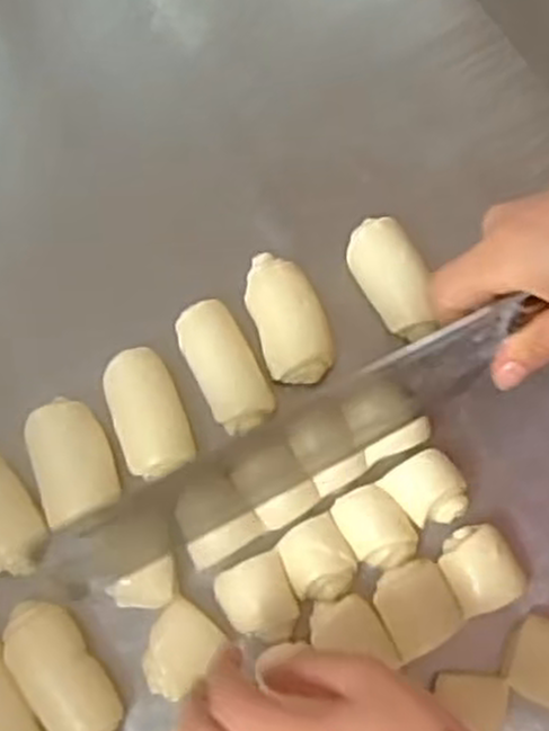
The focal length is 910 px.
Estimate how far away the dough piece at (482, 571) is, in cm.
47.5
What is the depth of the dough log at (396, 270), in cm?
52.8
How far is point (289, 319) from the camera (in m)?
0.511
